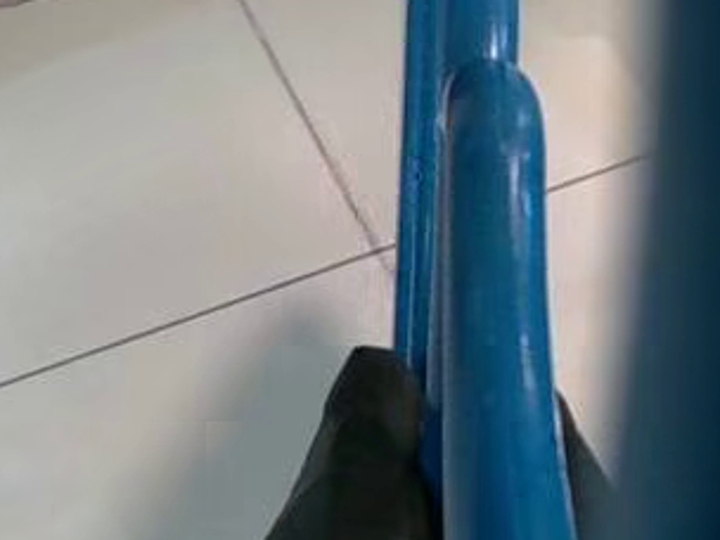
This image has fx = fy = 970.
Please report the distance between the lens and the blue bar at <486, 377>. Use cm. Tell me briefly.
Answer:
7.2 centimeters or so.
